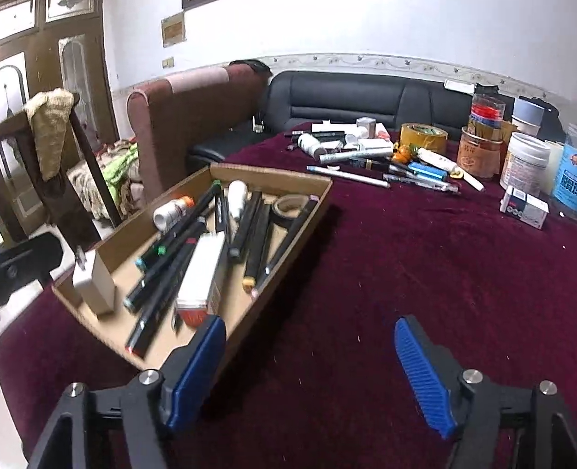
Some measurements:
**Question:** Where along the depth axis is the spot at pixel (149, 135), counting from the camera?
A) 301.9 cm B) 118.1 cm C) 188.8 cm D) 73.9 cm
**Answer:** B

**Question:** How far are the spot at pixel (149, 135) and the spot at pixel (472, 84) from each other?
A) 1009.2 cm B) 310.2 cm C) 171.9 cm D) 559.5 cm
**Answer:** C

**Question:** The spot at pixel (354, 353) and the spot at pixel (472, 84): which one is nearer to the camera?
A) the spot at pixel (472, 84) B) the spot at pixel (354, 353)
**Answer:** B

